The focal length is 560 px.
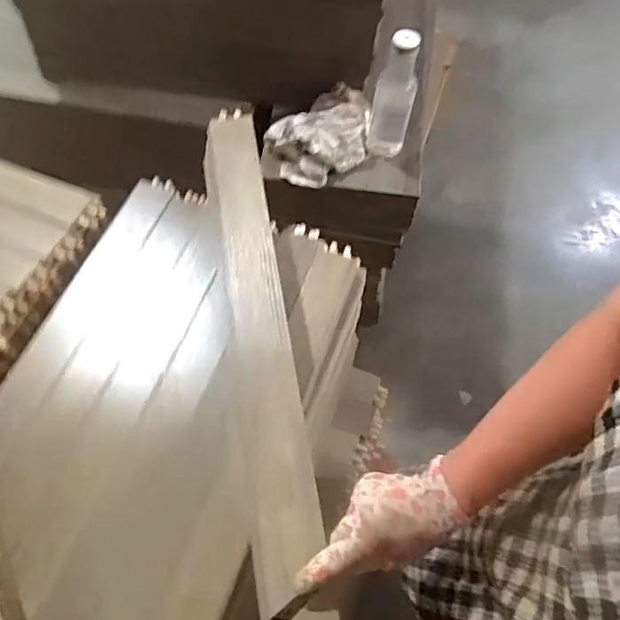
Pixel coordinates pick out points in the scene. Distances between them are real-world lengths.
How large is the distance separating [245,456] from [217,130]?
41.5 cm

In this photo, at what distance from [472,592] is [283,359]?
0.31 meters

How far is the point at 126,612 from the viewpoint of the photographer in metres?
0.55

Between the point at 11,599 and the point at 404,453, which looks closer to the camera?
the point at 11,599

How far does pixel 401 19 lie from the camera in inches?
50.03

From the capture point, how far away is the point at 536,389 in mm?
439

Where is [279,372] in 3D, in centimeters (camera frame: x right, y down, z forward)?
(-3.6, 7.4, 66.5)

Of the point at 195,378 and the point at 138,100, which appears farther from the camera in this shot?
the point at 138,100

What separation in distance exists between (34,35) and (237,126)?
0.47 meters

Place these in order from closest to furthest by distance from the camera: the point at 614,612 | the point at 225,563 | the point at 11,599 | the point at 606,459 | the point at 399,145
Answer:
the point at 614,612 → the point at 606,459 → the point at 11,599 → the point at 225,563 → the point at 399,145

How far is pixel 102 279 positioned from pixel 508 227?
1.16 m

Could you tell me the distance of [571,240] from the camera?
1514mm

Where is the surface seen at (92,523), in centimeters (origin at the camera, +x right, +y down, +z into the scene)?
(-22.5, 22.1, 58.0)

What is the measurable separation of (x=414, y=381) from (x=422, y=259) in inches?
12.59

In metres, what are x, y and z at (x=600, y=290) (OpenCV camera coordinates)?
(0.749, -0.051, 1.448)

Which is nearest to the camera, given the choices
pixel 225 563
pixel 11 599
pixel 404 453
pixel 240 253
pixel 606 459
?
pixel 606 459

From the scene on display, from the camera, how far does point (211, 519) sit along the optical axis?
1.991 feet

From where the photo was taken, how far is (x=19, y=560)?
0.54m

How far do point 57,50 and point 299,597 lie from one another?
93.3 centimetres

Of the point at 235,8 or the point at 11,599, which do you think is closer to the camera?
the point at 11,599

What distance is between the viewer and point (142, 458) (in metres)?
0.62

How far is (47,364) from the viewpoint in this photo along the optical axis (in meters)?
0.68

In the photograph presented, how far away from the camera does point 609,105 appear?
1.90m
